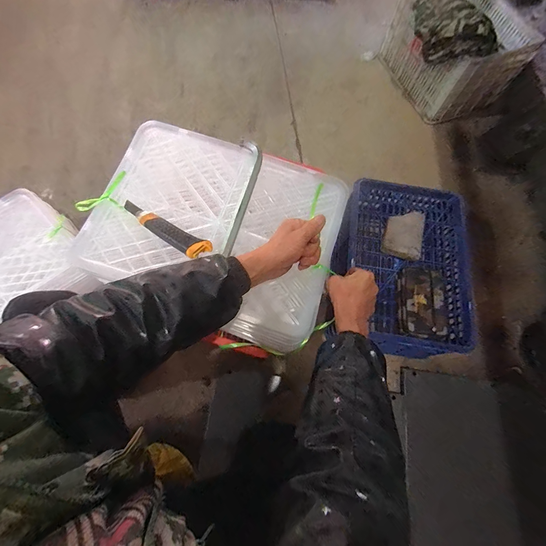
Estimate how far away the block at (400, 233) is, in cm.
74.6
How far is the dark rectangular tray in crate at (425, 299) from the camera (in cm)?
67.4
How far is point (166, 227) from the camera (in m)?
0.459
